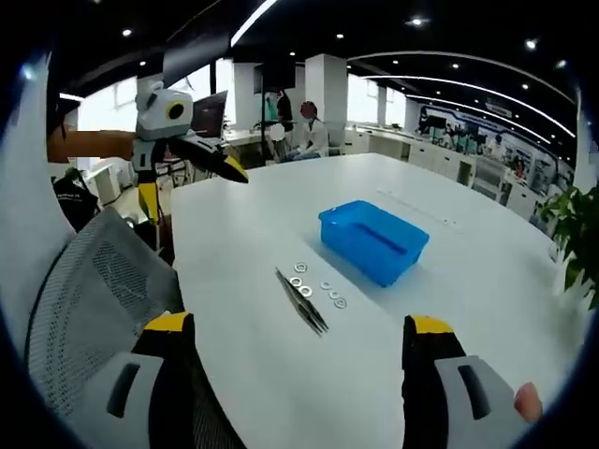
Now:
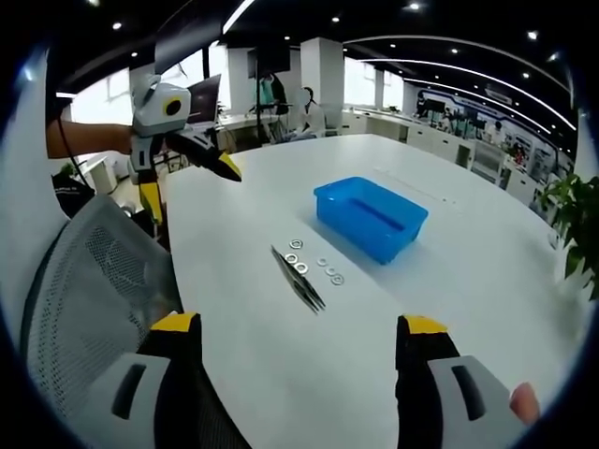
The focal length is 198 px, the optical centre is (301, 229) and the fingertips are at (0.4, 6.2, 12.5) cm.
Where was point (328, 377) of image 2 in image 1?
[330, 396]
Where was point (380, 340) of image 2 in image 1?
[381, 361]
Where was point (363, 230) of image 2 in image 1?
[366, 255]
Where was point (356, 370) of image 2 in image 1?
[358, 389]
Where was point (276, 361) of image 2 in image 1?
[280, 380]
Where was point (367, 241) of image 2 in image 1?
[369, 265]
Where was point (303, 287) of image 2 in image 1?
[308, 310]
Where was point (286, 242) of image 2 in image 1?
[291, 266]
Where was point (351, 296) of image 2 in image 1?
[354, 319]
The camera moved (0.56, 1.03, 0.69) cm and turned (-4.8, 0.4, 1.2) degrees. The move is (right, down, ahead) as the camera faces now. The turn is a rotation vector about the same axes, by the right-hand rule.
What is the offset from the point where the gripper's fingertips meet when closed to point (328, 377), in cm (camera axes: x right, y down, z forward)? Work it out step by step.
Same point in image 1: (330, 396)
Lens distortion: too large to triangulate
Depth by eye: about 14.6 cm
Right of the camera: about 2.5 cm
Down from the camera: about 13.9 cm
From the fingertips = (right, down, depth) - fingertips = (2.5, 13.9, 14.6) - (0.4, 6.2, 12.5) = (2.1, 7.7, 2.1) cm
Would the fingertips close on that exact spot? no
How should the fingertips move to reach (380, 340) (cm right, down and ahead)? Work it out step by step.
Same point in image 1: (381, 361)
Lens distortion: too large to triangulate
Depth by eye: about 17.3 cm
Right of the camera: about 8.4 cm
Down from the camera: about 11.8 cm
From the fingertips = (right, down, depth) - fingertips = (8.4, 11.8, 17.3) - (0.4, 6.2, 12.5) = (8.0, 5.6, 4.8) cm
Would the fingertips close on that exact spot? no
